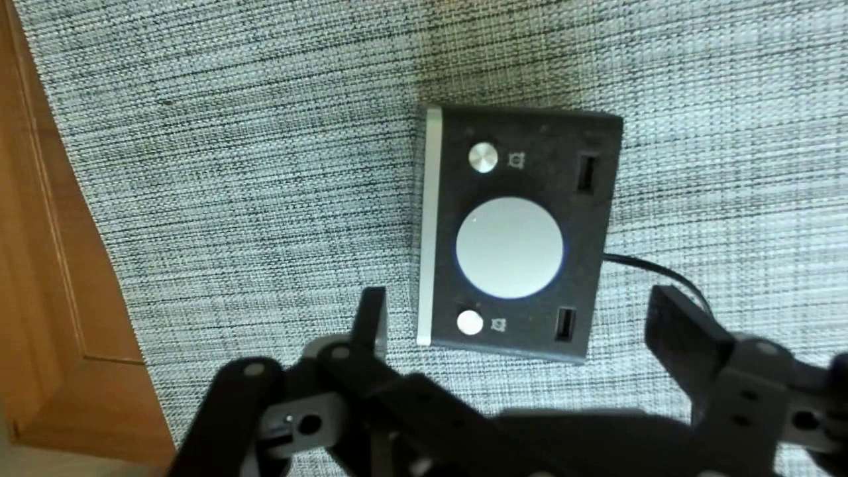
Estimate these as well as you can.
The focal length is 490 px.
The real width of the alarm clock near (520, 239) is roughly 6.6 cm.
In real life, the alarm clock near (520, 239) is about 9.3 cm long.
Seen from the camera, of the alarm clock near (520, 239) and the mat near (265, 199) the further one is the mat.
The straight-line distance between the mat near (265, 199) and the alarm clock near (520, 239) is 14.6 cm.
